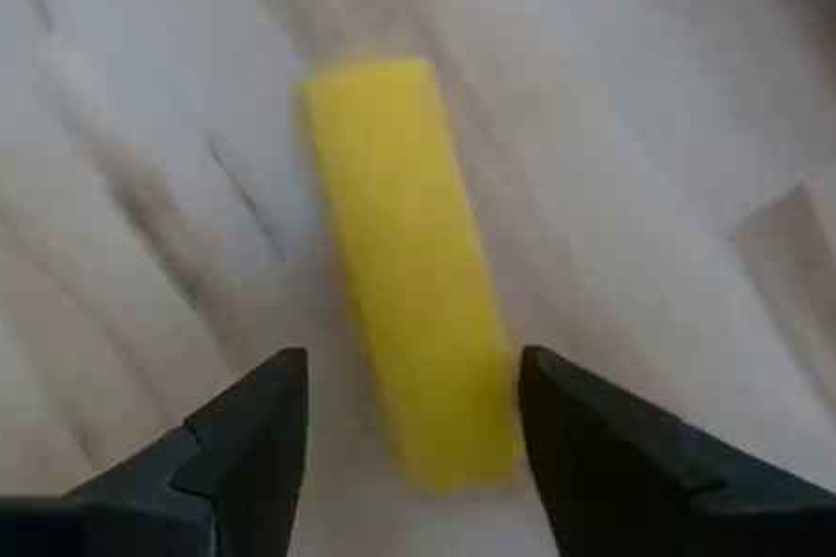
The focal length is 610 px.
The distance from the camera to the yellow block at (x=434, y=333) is 11.0 centimetres.
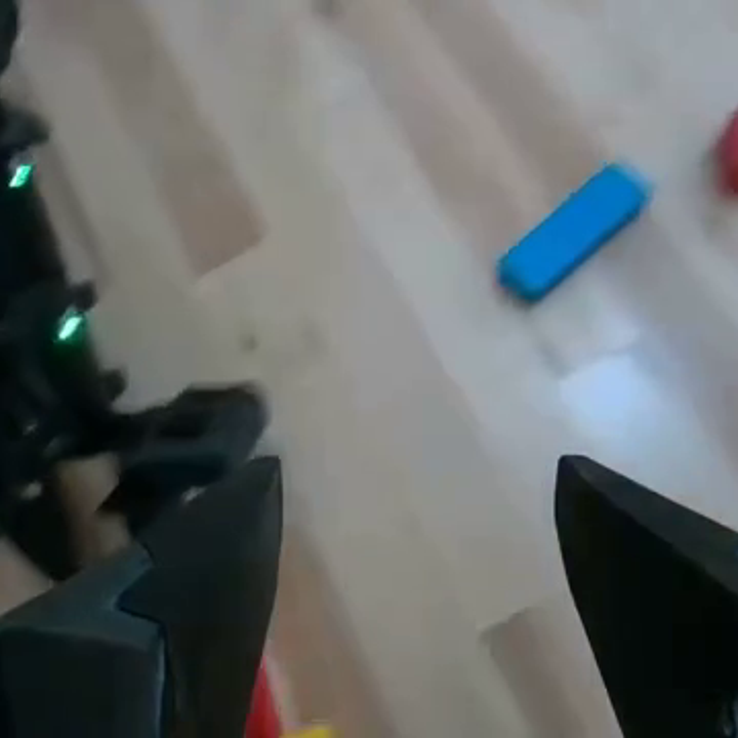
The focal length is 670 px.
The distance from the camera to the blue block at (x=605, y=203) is 30.8 centimetres.
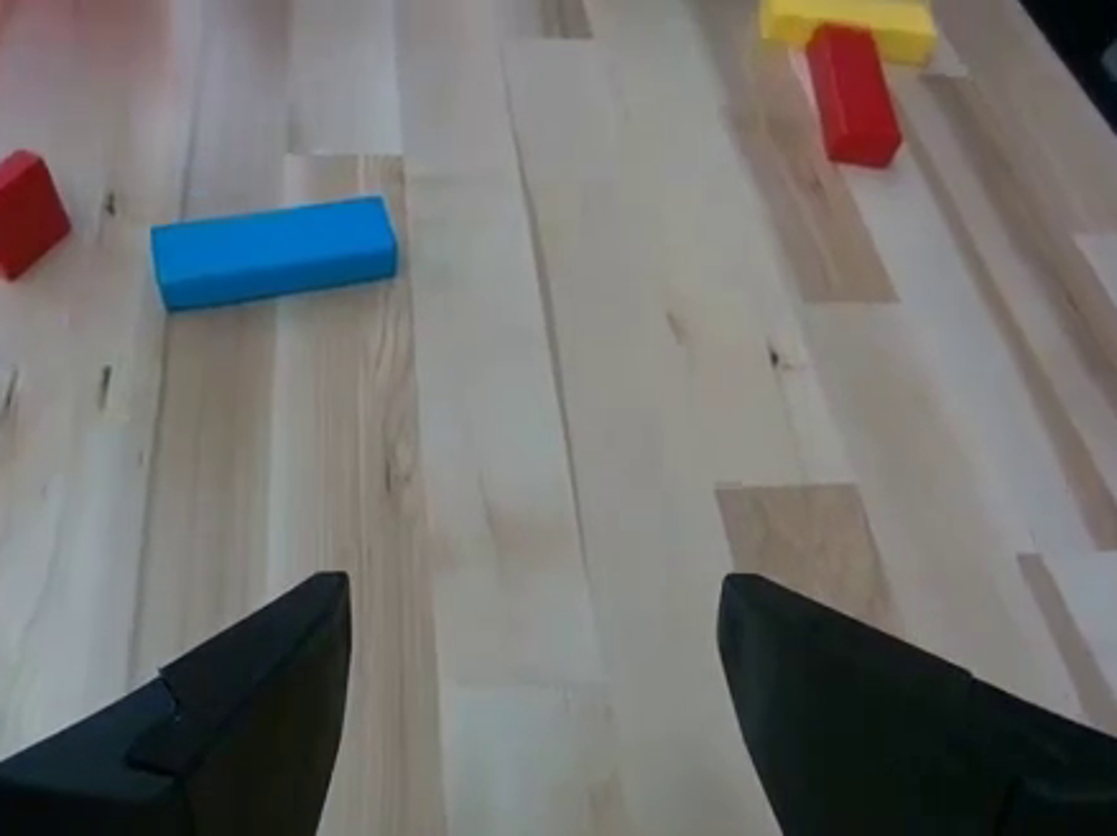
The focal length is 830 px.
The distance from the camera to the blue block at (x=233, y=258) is 25.8 centimetres.
